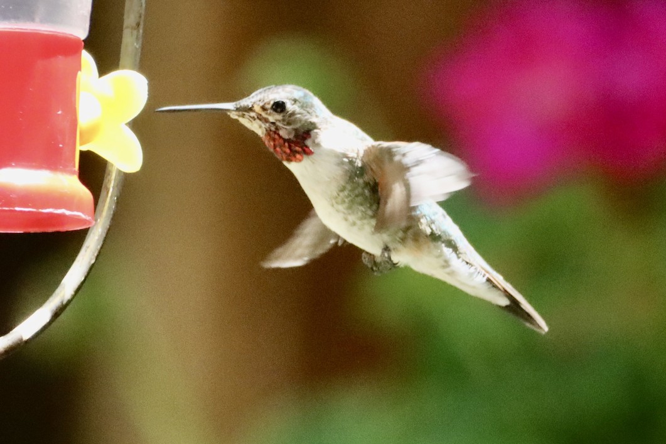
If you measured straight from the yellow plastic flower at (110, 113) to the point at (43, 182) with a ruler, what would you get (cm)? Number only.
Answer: 2.9
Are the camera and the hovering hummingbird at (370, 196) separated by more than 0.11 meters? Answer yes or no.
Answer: yes
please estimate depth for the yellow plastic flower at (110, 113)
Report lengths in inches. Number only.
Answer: 10.4
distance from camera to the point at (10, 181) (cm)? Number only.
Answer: 23.7
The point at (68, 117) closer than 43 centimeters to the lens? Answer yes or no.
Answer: yes
